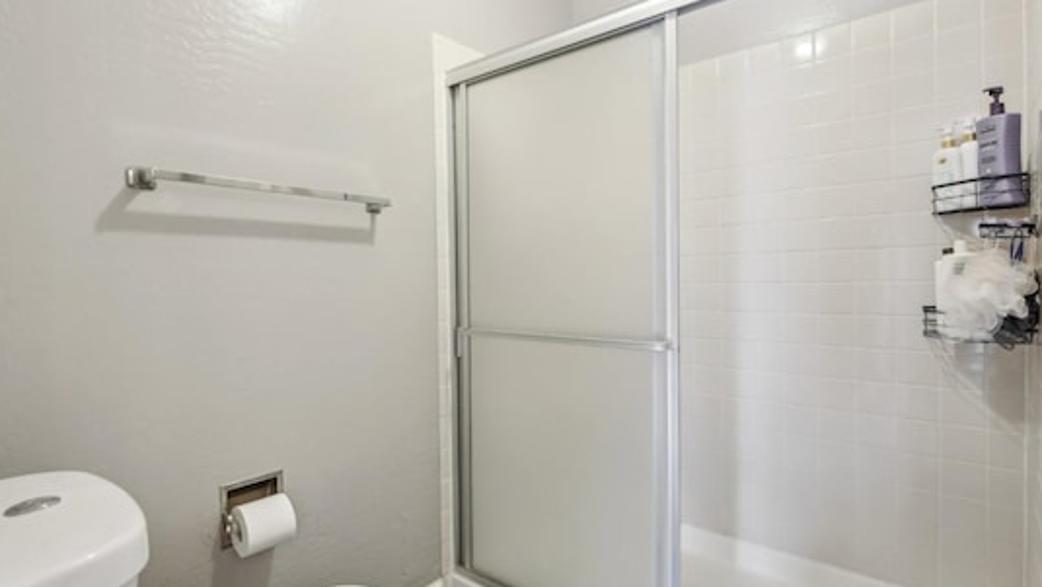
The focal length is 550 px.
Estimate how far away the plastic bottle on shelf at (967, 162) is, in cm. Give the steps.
Edge pixels: (964, 117), (972, 207)
Physical span ≈ 25.4 cm
Span in the image = √((972 − 964)² + (207 − 117)²) = 90 px
Distance from the camera = focal length × physical span / span in the image = 550 × 25.4 / 90 = 155.2 cm
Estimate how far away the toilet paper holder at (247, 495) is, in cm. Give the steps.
Edge pixels: (282, 470), (219, 540)
Physical span ≈ 23.0 cm
Span in the image = √((282 − 219)² + (540 − 470)²) = 94 px
Distance from the camera = focal length × physical span / span in the image = 550 × 23.0 / 94 = 134.6 cm
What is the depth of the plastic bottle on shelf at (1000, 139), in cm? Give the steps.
Edge pixels: (996, 85), (1003, 208)
Physical span ≈ 32.5 cm
Span in the image = √((1003 − 996)² + (208 − 85)²) = 123 px
Distance from the camera = focal length × physical span / span in the image = 550 × 32.5 / 123 = 145.3 cm
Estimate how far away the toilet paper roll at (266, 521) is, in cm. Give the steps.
Edge pixels: (229, 535), (296, 514)
Physical span ≈ 16.4 cm
Span in the image = √((296 − 229)² + (535 − 514)²) = 70 px
Distance from the camera = focal length × physical span / span in the image = 550 × 16.4 / 70 = 128.9 cm
